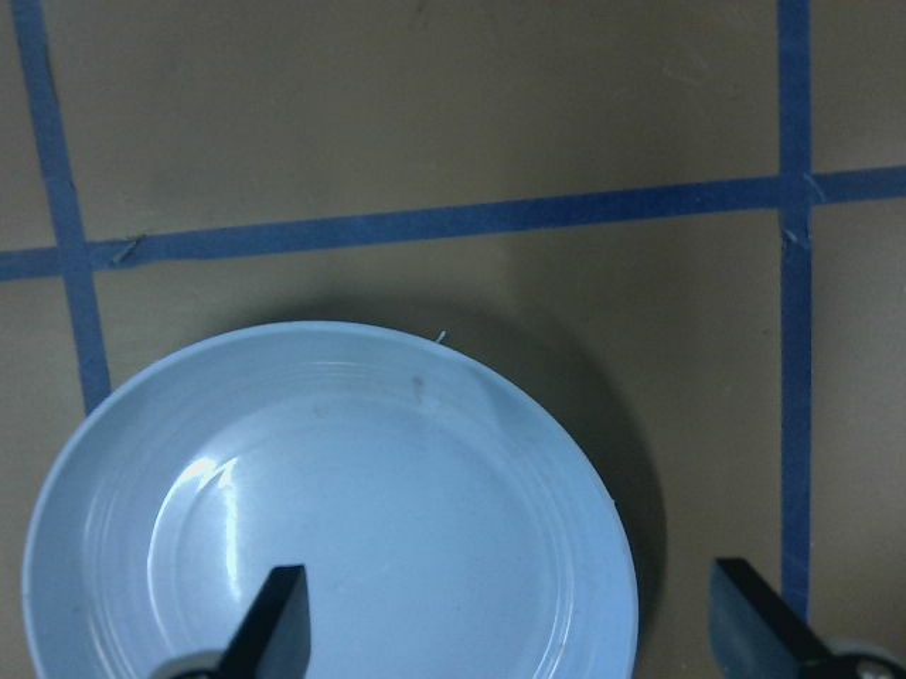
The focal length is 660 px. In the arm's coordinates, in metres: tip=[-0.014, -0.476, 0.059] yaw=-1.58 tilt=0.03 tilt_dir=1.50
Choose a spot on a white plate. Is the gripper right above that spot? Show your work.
White plate: at (360, 453)
Spot straight below the gripper: (497, 487)
Gap right in the picture ~ -0.046 m
Gap up in the picture ~ 0.013 m
Picture right, in the arm's axes = (cos(yaw), sin(yaw)) = (cos(-1.58), sin(-1.58)) = (-0.009, -1.000)
Picture up, in the arm's axes = (-sin(yaw), cos(yaw)) = (1.000, -0.009)
Move = gap right * picture right + gap up * picture up = -0.046 * (-0.009, -1.000) + 0.013 * (1.000, -0.009) = (0.013, 0.046) m
Goal = tip + move = (-0.014, -0.476) + (0.013, 0.046) = (-0.001, -0.430) m
Distance to move = sqrt(0.013**2 + 0.046**2) = 0.048 m
Lined up (within 0.02 m)? 0.048 >= 0.02, so no
